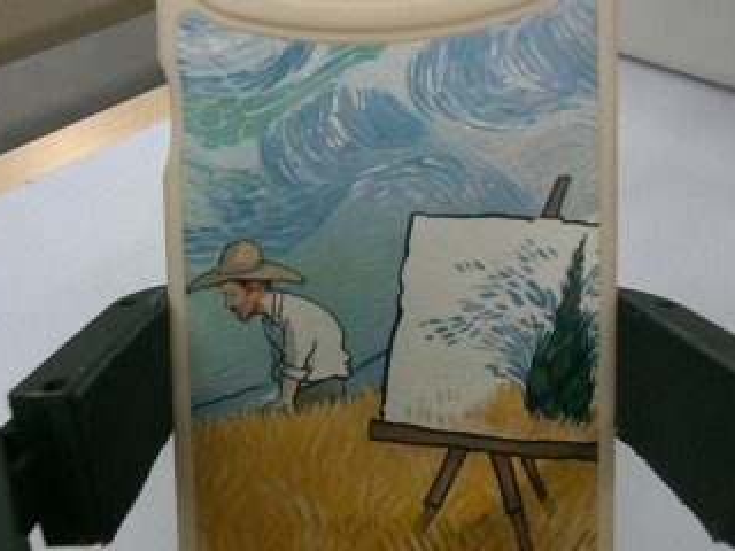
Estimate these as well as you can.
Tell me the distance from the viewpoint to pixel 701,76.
Pixel 701,76 sits about 32.9 cm away.
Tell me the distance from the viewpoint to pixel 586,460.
Pixel 586,460 sits about 8.4 cm away.
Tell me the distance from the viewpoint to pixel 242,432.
Pixel 242,432 sits about 7.9 cm away.
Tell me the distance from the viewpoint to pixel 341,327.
Pixel 341,327 sits about 7.8 cm away.
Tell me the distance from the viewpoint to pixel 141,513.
Pixel 141,513 sits about 17.9 cm away.
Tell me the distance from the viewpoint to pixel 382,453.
Pixel 382,453 sits about 7.8 cm away.
